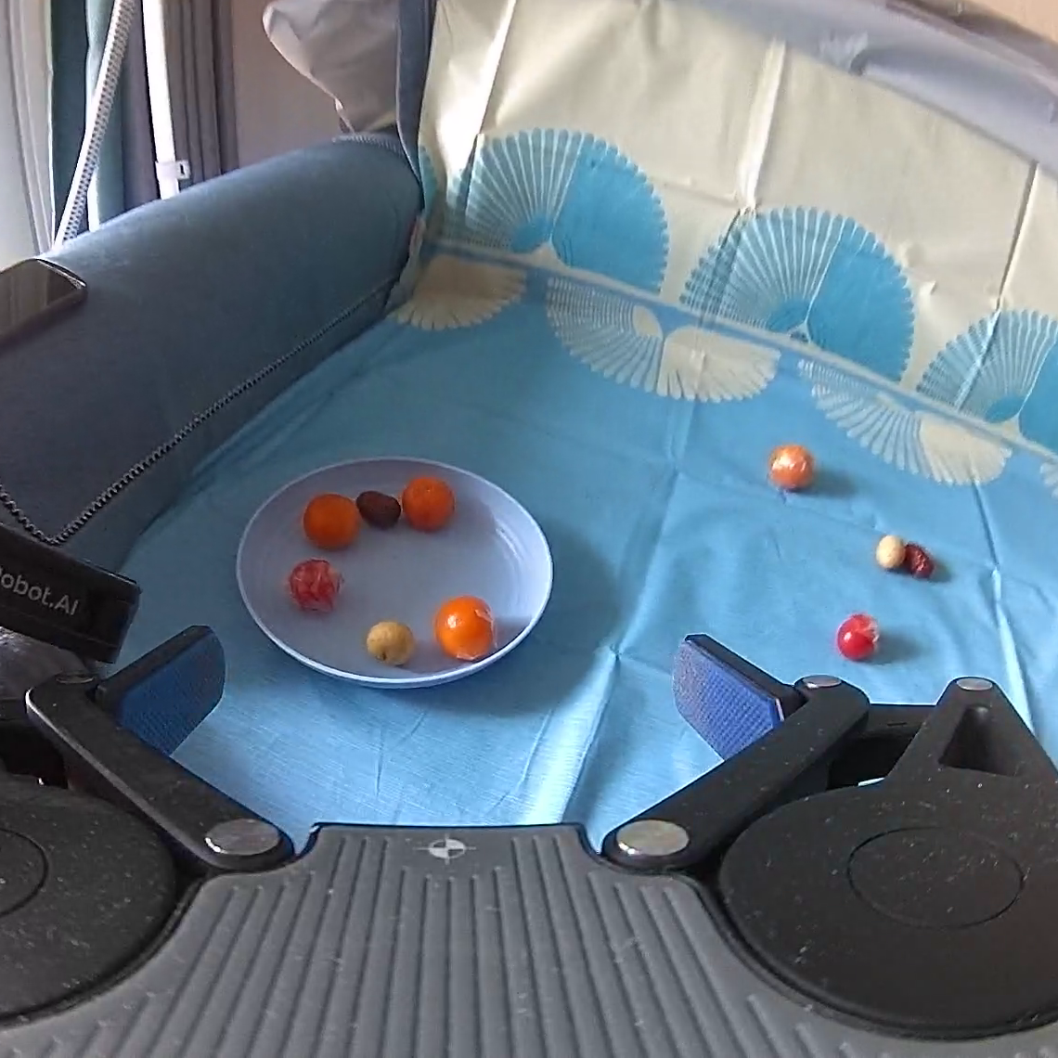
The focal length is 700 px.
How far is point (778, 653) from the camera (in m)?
0.415
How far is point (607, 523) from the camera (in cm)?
51.2
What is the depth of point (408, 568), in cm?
45.6
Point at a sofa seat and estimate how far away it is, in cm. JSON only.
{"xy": [642, 743], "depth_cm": 36.2}
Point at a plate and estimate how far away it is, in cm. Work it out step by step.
Position in the image: (522, 539)
Opposite edges: (236, 579), (552, 567)
Size in the image = √((552 − 236)² + (579 − 567)²) = 316 px
True size ≈ 19.9 cm
Depth = focal length × true size ÷ size in the image = 700 × 19.9 ÷ 316 = 44.1 cm
